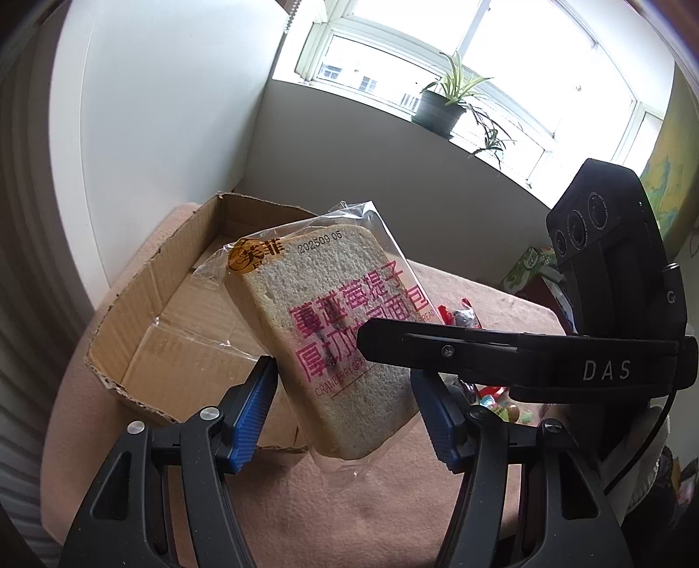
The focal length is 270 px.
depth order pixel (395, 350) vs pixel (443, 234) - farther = pixel (443, 234)
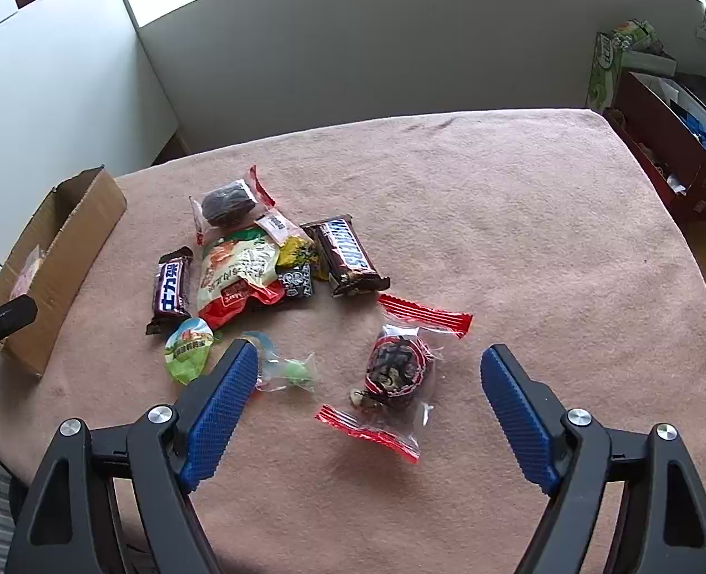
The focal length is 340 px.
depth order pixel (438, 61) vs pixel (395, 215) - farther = pixel (438, 61)
